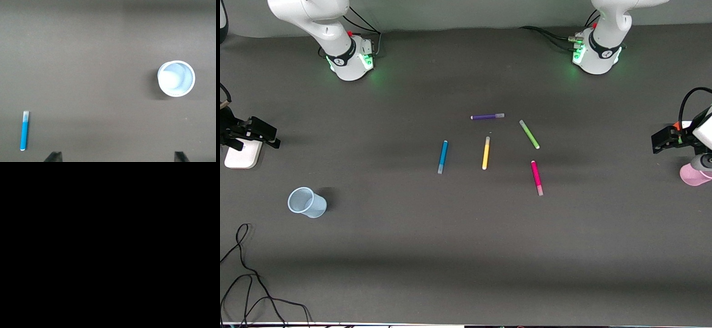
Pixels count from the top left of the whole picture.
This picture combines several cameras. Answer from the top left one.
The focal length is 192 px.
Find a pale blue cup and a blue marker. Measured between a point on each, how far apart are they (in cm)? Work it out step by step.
Pale blue cup: pixel (176, 78), depth ≈ 56.5 cm
Blue marker: pixel (24, 130), depth ≈ 61.6 cm
Gap in the image plane ≈ 50.6 cm
Depth gap = 61.6 − 56.5 = 5.1 cm
Straight-line distance = √(gap in the image plane² + depth gap²) = √(50.6² + 5.1²) = 50.9 cm
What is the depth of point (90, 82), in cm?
58.9
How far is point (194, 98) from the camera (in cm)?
57.4
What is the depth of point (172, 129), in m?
0.59
